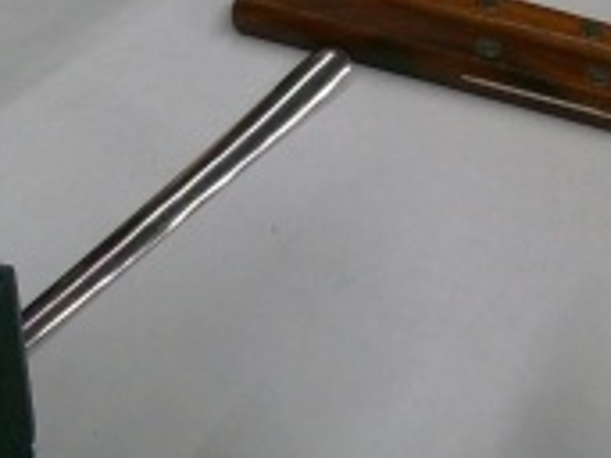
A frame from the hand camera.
> Next, the distance between the steel handle located at (187, 198) and the spot at (141, 98). (in cm)
around 3.1 centimeters
> Are the camera and the spot at (108, 23) separated by more than 40 centimeters?
nope
> Looking at this photo, what's the depth of the spot at (451, 284), in cm?
around 14.9 centimeters
> which of the spot at (584, 348) and the spot at (334, 1) does the camera see from farther away
the spot at (334, 1)
> What's the distance between the spot at (451, 284) and the spot at (108, 23), in cm?
around 10.3 centimeters
> What is the depth value of the steel handle located at (187, 198), in cm?
around 15.5 centimeters
> distance from camera to the spot at (141, 98), in cm?
around 17.2 centimeters
